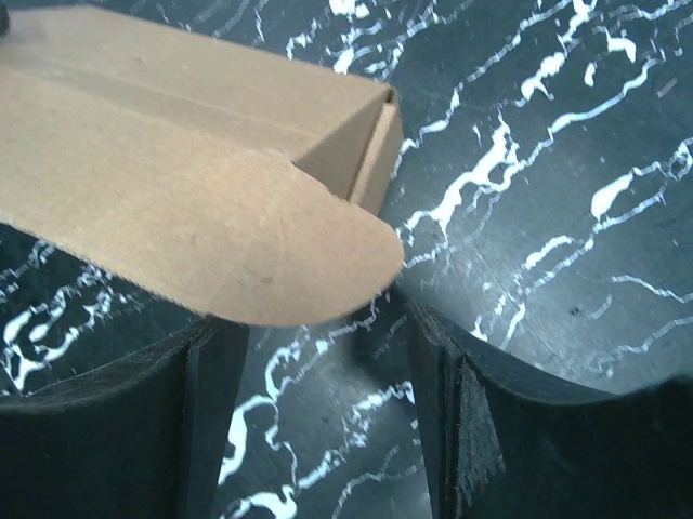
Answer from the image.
The cardboard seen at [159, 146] lies ahead of the gripper tips, along the gripper axis, by 2.3 centimetres.
In the photo, the cardboard is found to the left of the gripper.
